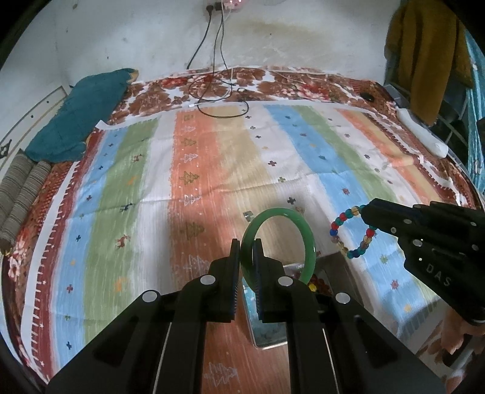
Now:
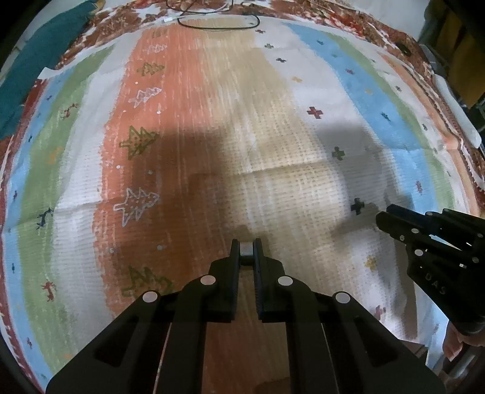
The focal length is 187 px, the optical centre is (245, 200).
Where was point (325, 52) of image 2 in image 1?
[289, 125]
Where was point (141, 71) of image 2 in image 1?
[184, 143]
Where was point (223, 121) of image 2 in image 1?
[228, 171]
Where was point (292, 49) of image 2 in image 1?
[266, 128]
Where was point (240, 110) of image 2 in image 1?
[235, 166]
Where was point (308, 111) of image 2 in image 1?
[268, 163]
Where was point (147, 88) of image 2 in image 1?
[190, 153]
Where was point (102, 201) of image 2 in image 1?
[172, 199]
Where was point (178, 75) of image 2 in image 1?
[205, 148]
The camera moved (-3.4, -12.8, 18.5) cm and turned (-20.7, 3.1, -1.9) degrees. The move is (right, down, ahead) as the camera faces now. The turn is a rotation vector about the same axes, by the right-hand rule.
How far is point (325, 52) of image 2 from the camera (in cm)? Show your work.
Same point in image 1: (289, 125)
Lens distortion: too large to triangulate
Depth by eye ≈ 25.1 cm
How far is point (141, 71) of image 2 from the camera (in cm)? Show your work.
Same point in image 1: (184, 143)
Lens distortion: too large to triangulate
Depth by eye ≈ 18.2 cm
